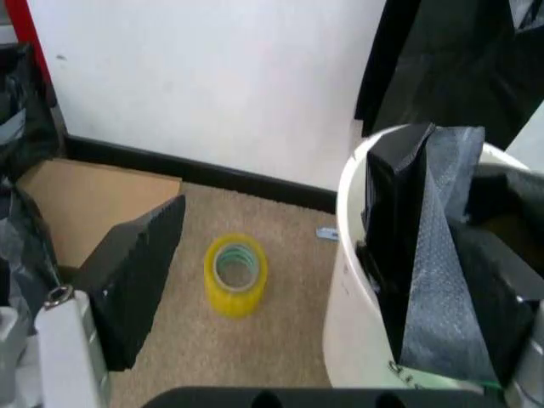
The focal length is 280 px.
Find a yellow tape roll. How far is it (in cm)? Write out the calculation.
Position in the image: (231, 302)
Endpoints: (205, 275), (266, 275)
Apparent size = 266 - 205 = 61 px
Actual size: about 11.5 cm
Depth = focal length * actual size / apparent size = 280 * 11.5 / 61 = 52.8 cm
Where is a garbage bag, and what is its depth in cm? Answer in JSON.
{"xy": [443, 329], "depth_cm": 9.1}
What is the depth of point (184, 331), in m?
0.491
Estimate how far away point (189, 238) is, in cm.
59.6
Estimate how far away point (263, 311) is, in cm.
53.9
